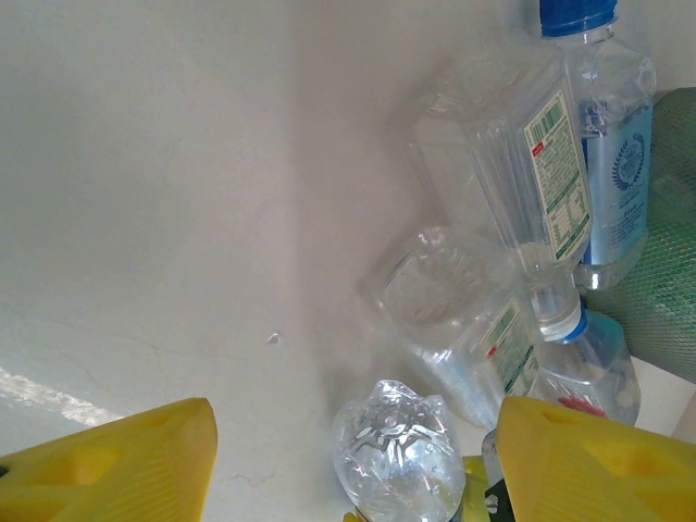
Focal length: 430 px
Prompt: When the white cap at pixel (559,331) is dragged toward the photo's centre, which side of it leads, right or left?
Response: left

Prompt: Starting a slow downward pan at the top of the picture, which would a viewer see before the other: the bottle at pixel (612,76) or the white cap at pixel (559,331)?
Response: the bottle

